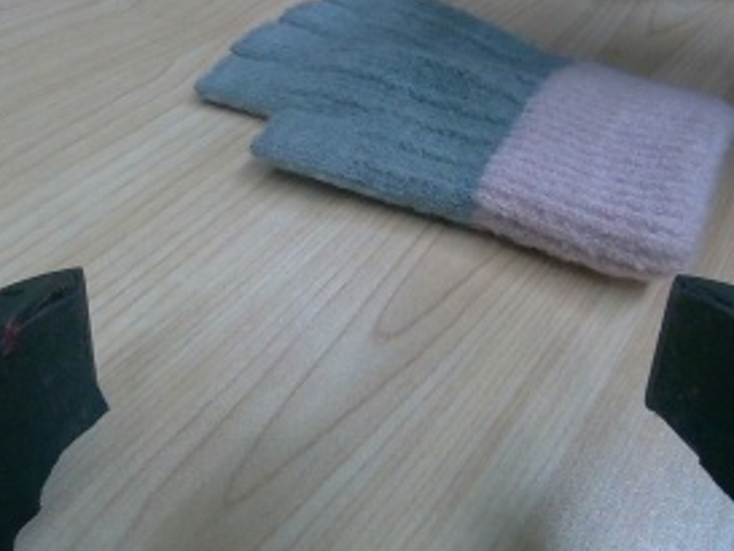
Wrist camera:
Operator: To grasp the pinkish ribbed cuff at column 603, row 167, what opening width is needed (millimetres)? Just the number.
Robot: 52
